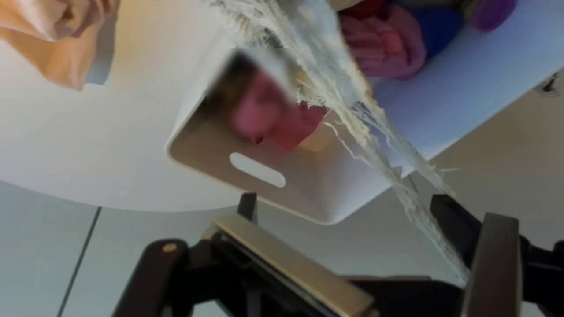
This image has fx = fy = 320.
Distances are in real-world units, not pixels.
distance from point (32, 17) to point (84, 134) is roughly 27.3 cm
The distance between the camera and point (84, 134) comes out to 54.2 cm.
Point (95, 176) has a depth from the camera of 61.2 cm.
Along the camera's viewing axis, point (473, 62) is 42.7 cm out.
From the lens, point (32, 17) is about 30.4 cm away.
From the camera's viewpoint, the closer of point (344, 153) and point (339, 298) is point (339, 298).
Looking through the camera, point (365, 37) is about 37.0 cm away.
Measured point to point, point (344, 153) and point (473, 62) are 23.1 cm apart.
